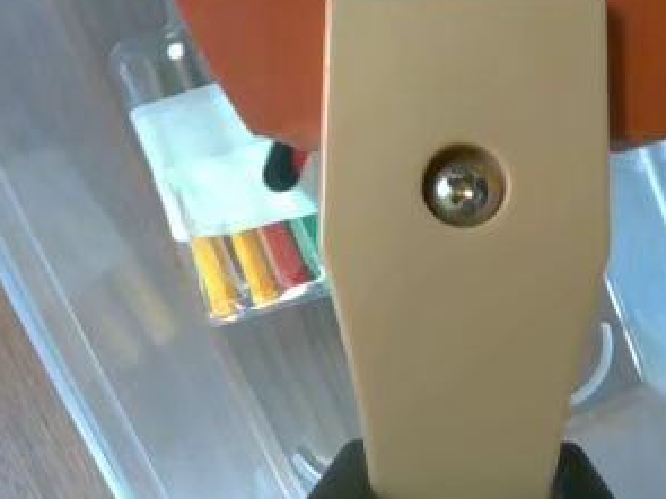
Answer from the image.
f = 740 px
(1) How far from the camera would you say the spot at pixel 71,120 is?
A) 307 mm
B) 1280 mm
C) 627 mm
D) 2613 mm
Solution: A
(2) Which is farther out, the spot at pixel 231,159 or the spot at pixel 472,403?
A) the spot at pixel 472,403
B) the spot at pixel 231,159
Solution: B
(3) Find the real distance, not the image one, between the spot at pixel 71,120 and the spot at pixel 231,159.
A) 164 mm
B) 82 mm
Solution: B
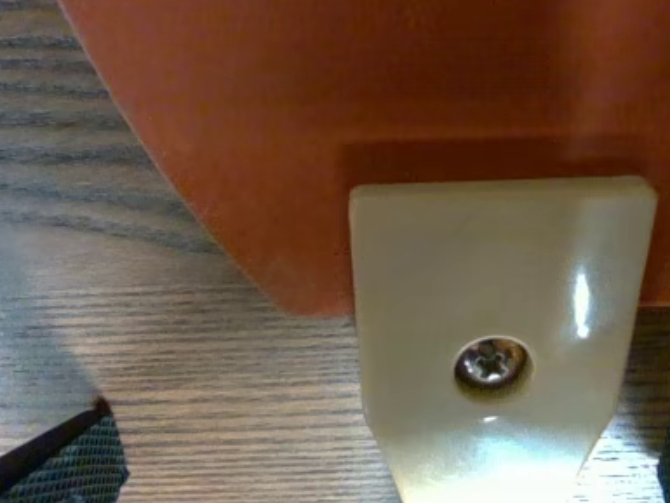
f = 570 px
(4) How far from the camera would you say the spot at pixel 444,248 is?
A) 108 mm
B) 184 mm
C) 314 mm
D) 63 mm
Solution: D
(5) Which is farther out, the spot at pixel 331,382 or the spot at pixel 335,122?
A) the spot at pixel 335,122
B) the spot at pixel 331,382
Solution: B
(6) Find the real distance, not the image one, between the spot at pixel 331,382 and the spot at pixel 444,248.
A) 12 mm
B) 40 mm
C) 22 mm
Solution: B
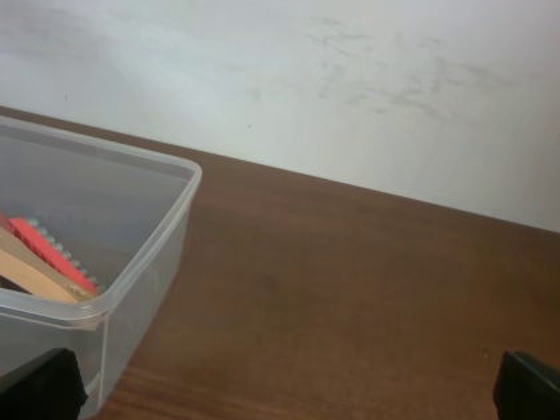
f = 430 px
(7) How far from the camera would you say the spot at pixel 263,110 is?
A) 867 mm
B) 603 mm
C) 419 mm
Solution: B
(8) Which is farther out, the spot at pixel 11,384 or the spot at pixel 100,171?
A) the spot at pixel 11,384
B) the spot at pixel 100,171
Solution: B
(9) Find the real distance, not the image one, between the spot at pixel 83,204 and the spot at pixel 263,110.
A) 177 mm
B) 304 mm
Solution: B
